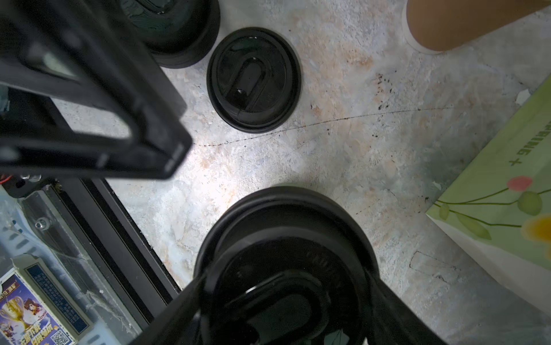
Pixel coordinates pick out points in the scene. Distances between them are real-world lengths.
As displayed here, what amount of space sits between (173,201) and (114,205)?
61 millimetres

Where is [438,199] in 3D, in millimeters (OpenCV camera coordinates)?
(158, 28, 198)

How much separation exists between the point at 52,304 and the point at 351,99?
0.35 m

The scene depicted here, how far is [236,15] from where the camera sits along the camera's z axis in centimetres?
18.3

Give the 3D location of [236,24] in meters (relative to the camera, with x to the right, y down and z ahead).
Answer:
(-0.045, -0.129, 0.184)

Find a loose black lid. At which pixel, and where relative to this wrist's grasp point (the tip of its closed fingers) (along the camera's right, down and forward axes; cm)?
(253, 79), offset (-2.5, -12.4, 7.3)

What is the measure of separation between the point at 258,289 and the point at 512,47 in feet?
0.97

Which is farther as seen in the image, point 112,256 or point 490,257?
point 112,256

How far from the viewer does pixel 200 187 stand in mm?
199

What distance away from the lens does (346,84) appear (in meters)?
0.19

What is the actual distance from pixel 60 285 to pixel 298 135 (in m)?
0.29

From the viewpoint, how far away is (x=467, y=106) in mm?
190

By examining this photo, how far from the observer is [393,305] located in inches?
2.49

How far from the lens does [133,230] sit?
0.20 metres

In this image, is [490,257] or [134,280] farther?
[134,280]

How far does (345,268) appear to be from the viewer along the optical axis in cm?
7.5

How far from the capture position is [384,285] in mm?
73

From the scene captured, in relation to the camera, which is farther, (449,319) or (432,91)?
(449,319)

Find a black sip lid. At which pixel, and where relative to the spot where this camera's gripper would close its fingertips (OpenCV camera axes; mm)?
[286,238], offset (2, -26, -21)
